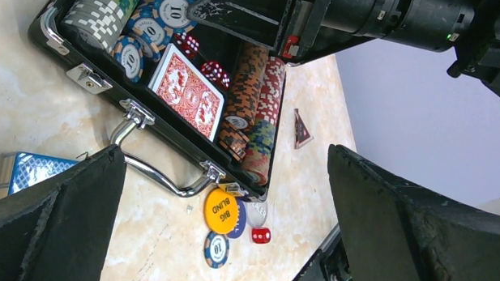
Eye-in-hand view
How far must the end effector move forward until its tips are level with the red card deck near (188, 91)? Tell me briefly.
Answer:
Approximately 14.8 cm.
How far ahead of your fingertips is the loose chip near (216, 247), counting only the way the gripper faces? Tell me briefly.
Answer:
Approx. 4.5 cm.
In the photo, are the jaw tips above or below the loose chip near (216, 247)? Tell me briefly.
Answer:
The jaw tips appear above the loose chip near (216, 247) in the photo.
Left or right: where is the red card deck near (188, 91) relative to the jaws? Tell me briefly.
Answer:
Should be left.
